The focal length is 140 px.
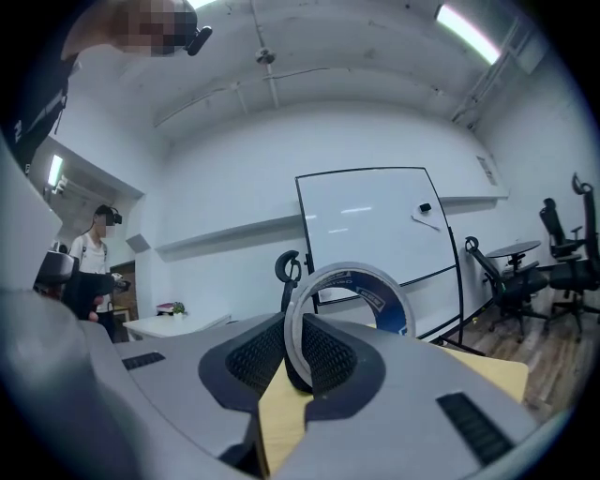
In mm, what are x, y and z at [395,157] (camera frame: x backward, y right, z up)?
(-1104, 931, 822)

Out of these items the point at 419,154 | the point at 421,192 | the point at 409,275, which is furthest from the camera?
the point at 419,154

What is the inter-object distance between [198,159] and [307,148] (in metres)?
1.220

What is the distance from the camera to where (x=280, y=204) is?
1.073 metres

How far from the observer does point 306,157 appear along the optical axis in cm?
115.1

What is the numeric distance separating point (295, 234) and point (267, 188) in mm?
448

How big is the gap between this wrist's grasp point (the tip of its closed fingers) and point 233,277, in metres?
1.196

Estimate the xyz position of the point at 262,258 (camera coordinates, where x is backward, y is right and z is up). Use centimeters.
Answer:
(-114.4, -30.4, -13.4)

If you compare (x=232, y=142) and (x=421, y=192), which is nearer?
(x=421, y=192)

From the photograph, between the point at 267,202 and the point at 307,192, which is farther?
the point at 267,202

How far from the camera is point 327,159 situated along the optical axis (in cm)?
113.3

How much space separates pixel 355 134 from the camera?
3.873ft

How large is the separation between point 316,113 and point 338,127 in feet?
1.093

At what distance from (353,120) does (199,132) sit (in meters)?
1.939

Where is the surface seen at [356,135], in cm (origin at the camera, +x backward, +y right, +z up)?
(-117.8, 57.9, 108.5)

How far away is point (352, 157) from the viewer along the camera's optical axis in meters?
1.126

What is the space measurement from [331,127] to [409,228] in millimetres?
1245

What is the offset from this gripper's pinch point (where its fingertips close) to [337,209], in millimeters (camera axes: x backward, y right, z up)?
(-778, 249, 264)

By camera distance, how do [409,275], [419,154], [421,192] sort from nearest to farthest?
[409,275] < [421,192] < [419,154]

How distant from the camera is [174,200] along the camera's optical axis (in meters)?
1.185

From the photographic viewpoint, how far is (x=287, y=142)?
119.6cm

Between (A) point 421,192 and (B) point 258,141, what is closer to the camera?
(A) point 421,192

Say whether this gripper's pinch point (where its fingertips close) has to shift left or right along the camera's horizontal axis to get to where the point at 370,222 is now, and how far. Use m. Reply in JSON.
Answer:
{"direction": "right", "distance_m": 0.467}

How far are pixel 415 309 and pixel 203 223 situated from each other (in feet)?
6.522

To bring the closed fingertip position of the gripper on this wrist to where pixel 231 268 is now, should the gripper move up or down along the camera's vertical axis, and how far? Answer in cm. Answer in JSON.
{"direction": "down", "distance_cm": 17.8}

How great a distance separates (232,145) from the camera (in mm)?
1241

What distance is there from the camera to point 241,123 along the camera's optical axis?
1305 millimetres
